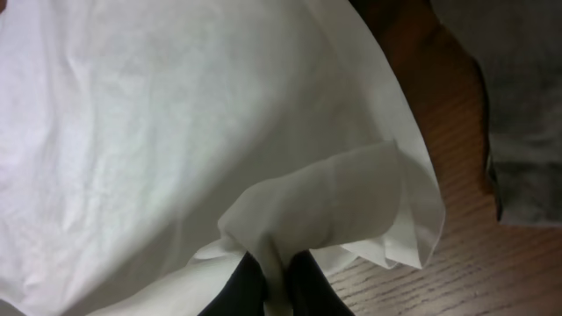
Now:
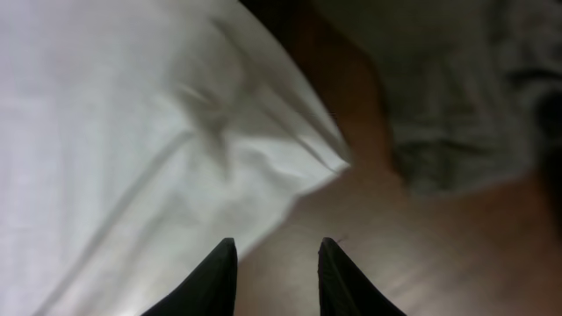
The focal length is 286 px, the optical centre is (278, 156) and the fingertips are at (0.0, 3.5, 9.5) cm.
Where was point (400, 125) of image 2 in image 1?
[502, 144]
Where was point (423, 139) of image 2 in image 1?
[530, 161]
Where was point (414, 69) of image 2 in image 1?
[535, 81]
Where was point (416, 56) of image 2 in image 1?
[542, 67]
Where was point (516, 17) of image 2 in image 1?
out of view
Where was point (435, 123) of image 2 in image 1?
[549, 145]
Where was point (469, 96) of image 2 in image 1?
out of view
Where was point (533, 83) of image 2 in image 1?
out of view
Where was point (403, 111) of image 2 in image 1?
[509, 130]
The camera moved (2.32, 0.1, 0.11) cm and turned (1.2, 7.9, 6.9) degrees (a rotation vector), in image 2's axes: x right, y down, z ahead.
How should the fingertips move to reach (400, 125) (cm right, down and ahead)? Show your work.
Match in image 1: (502, 144)
Lens distortion: small
With the camera's turn undone = (502, 144) rotated by (-1.2, -7.9, -6.9) degrees = (442, 129)
Shift in x = 442 - 400 = 42 px
Pixels from centre = 442 - 278 = 164 px
Depth = (focal length × move right - pixels from centre × move ahead) / shift = (286 × 2.32 - 164 × 0.11) / 42 = (663.52 - 18.04) / 42 = 645.48 / 42 = 15.4 cm
Right of the camera = (x - centre x) × depth / focal length = (400 - 278) × 15.4 / 286 = 6.6 cm
Down from the camera = (y - centre y) × depth / focal length = (125 - 156) × 15.4 / 286 = -1.7 cm
From the fingertips = (right, down, depth) - fingertips = (6.6, -1.7, 15.4) - (0.0, 3.5, 9.5) = (6.6, -5.2, 5.9) cm
Would the fingertips close on that exact spot? no
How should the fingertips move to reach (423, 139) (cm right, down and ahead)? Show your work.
Match in image 1: (530, 161)
Lens distortion: small
With the camera's turn undone = (530, 161) rotated by (-1.2, -7.9, -6.9) degrees = (466, 141)
Shift in x = 466 - 423 = 43 px
Pixels from centre = 466 - 278 = 188 px
Depth = (focal length × move right - pixels from centre × move ahead) / shift = (286 × 2.32 - 188 × 0.11) / 43 = (663.52 - 20.68) / 43 = 642.84 / 43 = 14.9 cm
Right of the camera = (x - centre x) × depth / focal length = (423 - 278) × 14.9 / 286 = 7.6 cm
Down from the camera = (y - centre y) × depth / focal length = (139 - 156) × 14.9 / 286 = -0.9 cm
From the fingertips = (right, down, depth) - fingertips = (7.6, -0.9, 14.9) - (0.0, 3.5, 9.5) = (7.6, -4.4, 5.4) cm
Would the fingertips close on that exact spot? no
